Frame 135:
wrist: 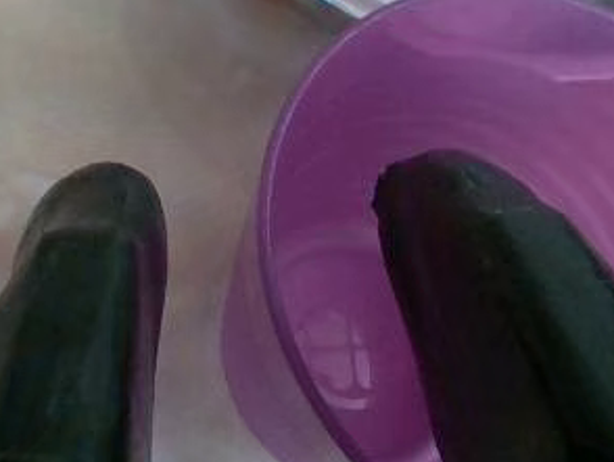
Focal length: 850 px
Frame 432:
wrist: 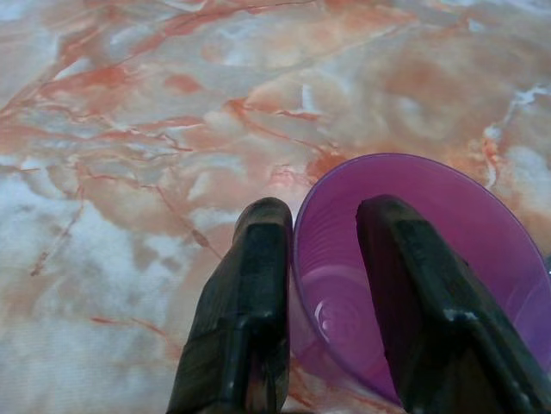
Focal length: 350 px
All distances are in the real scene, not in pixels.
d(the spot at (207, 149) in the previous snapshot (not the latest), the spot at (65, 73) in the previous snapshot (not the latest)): 4 centimeters
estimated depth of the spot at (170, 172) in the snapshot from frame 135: 19 centimeters
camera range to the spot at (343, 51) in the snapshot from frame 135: 12 centimeters
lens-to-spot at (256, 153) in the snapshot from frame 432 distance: 23 centimeters
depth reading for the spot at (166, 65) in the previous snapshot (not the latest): 20 centimeters
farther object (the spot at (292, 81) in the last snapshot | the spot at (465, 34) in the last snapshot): the spot at (465, 34) in the last snapshot
